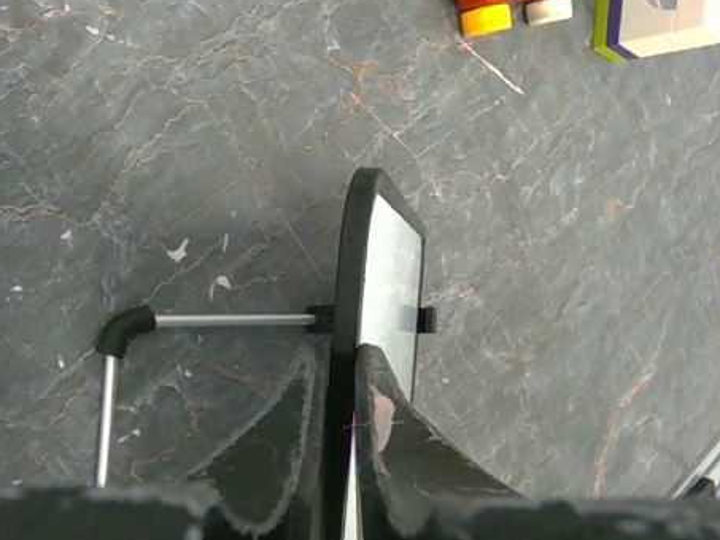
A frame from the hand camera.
So how far away from us is the spot at [361, 380] in this picture in inches? Digits only. Answer: 4.8
Which one is closer up, the spot at [35, 100] or the spot at [520, 470]? Answer: spot at [35, 100]
Camera distance of the spot at [147, 156] in inches? Digits only. Answer: 10.8
The spot at [553, 65]: how much farther than the spot at [102, 199] in inches? Digits only. Answer: 7.6
Less than 22 in between the lens and the spot at [88, 418]? Reply YES or NO. Answer: YES
